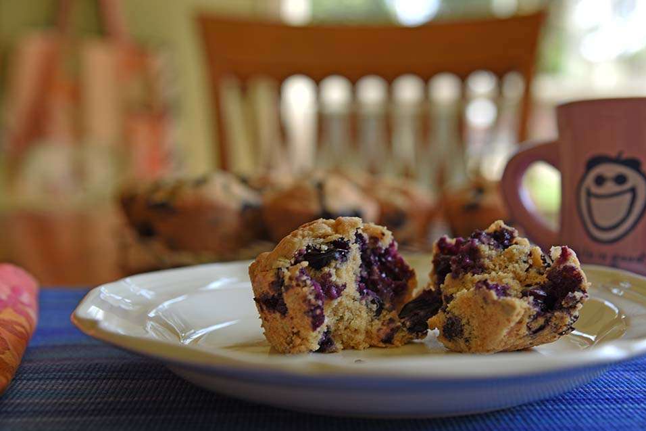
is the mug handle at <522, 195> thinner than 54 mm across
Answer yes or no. Yes.
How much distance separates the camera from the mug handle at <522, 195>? It's roughly 0.598 m from the lens.
